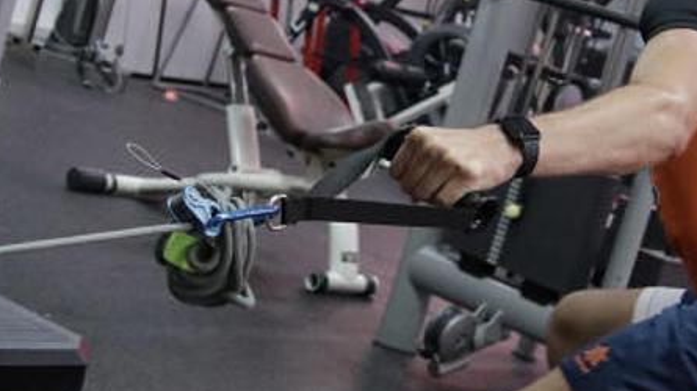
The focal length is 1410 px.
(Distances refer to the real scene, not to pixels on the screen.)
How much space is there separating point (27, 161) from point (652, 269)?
2208mm

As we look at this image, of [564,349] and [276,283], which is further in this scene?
[276,283]

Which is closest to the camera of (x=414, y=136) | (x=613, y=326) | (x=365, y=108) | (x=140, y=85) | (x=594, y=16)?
(x=414, y=136)

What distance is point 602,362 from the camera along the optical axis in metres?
1.86

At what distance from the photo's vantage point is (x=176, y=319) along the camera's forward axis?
11.8 feet

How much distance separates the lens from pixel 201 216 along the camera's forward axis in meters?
1.48

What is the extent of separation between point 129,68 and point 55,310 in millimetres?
4891

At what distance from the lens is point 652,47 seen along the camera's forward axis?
5.57ft

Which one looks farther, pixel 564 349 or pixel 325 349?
pixel 325 349

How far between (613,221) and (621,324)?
141 centimetres

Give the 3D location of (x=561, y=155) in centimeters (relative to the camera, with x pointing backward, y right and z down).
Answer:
(-155, 23, -4)

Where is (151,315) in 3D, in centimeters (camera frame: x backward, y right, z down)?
(-356, -50, 30)

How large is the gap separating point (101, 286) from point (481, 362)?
3.99 ft

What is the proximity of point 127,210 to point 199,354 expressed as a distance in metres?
1.36

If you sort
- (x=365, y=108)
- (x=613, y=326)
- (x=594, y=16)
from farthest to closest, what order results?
(x=365, y=108)
(x=594, y=16)
(x=613, y=326)

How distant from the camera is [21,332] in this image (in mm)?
2045

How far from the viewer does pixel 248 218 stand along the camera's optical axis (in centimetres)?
146

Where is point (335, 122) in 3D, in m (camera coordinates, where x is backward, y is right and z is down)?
(-4.13, -0.04, -0.21)

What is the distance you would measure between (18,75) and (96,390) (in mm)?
4147

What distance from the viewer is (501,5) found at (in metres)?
3.74

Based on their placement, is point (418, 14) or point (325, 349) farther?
point (418, 14)

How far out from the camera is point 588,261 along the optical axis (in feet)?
11.9

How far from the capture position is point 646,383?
184 centimetres
